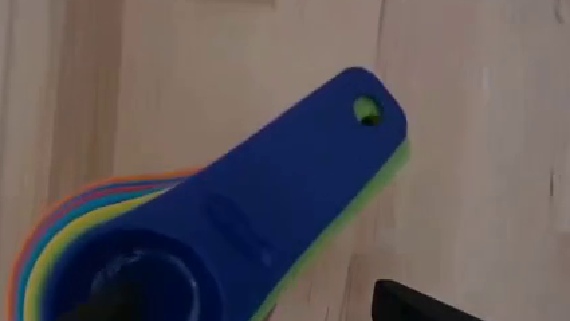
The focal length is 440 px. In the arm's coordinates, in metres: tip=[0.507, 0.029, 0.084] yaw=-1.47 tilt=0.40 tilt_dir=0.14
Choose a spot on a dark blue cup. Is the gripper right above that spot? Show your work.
Dark blue cup: at (255, 210)
Spot straight below the gripper: (267, 296)
Error right in the picture: about -0.004 m
Error up in the picture: about 0.024 m
Picture right, in the arm's axes = (cos(yaw), sin(yaw)) = (cos(-1.47), sin(-1.47)) = (0.101, -0.995)
Picture up, in the arm's axes = (-sin(yaw), cos(yaw)) = (0.995, 0.101)
Move = error right * picture right + error up * picture up = -0.004 * (0.101, -0.995) + 0.024 * (0.995, 0.101) = (0.023, 0.006) m
Target = tip + move = (0.507, 0.029) + (0.023, 0.006) = (0.530, 0.035) m
Length of the move = sqrt(0.023^2 + 0.006^2) = 0.024 m
Lined up (within 0.02 m)? 0.024 >= 0.02, so no
